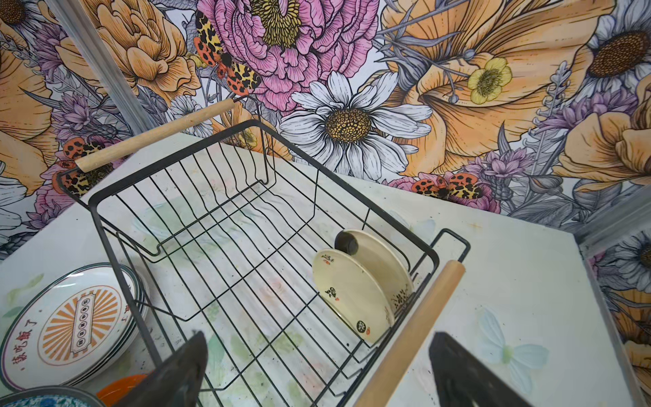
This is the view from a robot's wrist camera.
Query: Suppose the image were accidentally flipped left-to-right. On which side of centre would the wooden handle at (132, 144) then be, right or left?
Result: right
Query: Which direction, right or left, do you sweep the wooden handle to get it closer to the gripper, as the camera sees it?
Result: right
